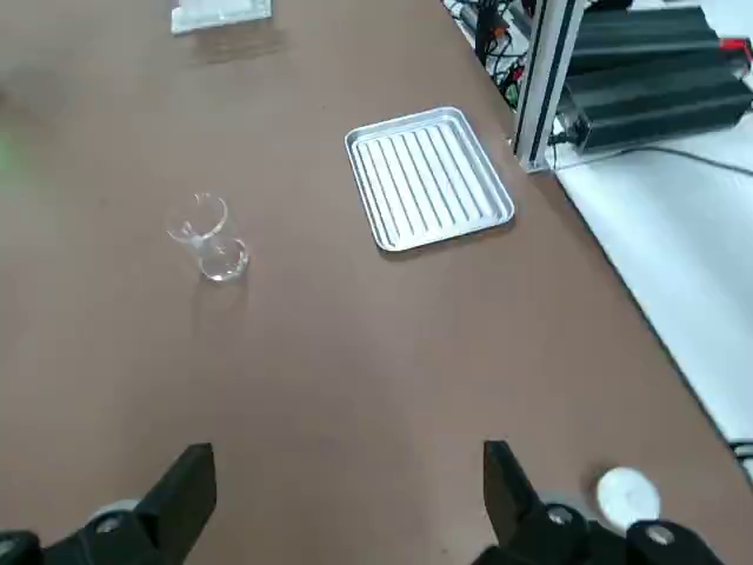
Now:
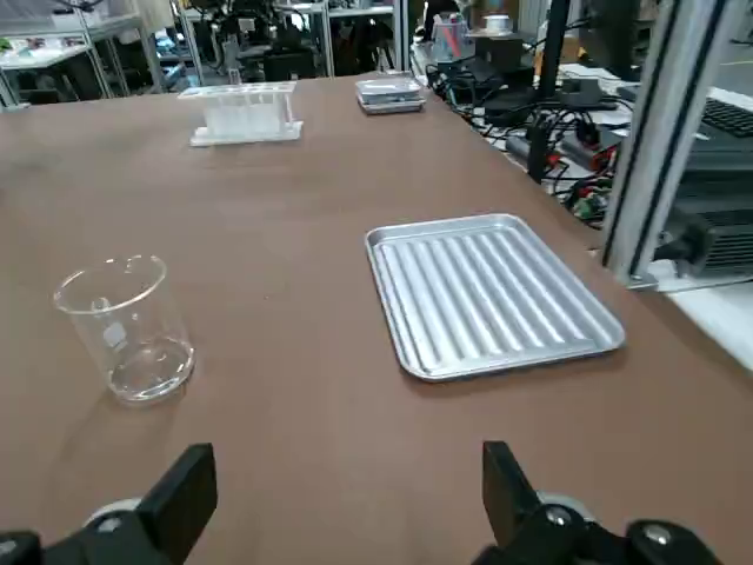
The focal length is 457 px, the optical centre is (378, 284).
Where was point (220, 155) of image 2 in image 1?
[202, 40]
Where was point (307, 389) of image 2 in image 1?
[321, 262]
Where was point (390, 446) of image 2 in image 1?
[373, 292]
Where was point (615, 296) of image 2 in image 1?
[518, 179]
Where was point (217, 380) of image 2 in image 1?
[265, 262]
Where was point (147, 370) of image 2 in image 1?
[221, 260]
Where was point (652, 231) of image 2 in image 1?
[544, 131]
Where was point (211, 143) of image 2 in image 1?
[189, 29]
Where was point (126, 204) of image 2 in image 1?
[142, 112]
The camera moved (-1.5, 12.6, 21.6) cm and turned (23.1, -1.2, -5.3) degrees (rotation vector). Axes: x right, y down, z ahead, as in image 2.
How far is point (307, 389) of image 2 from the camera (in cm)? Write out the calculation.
Match in image 1: (321, 262)
Lens distortion: small
With the camera's turn undone = (321, 262) rotated by (-23.1, 1.2, 5.3) degrees = (321, 448)
Disparity in y = 448 − 389 = 59 px
Pixels from centre = 448 − 284 = 164 px
Depth = (focal length × move down − pixels from centre × move ahead) ÷ disparity = (457 × 12.6 − 164 × 21.6) ÷ 59 = (5758.2 − 3542.4) ÷ 59 = 2215.8 ÷ 59 = 37.6 cm
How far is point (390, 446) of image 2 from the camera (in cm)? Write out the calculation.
Match in image 1: (373, 292)
Lens distortion: small
With the camera's turn undone = (373, 292) rotated by (-23.1, 1.2, 5.3) degrees = (373, 488)
Disparity in y = 488 − 446 = 42 px
Pixels from centre = 488 − 284 = 204 px
Depth = (focal length × move down − pixels from centre × move ahead) ÷ disparity = (457 × 12.6 − 204 × 21.6) ÷ 42 = (5758.2 − 4406.4) ÷ 42 = 1351.8 ÷ 42 = 32.2 cm
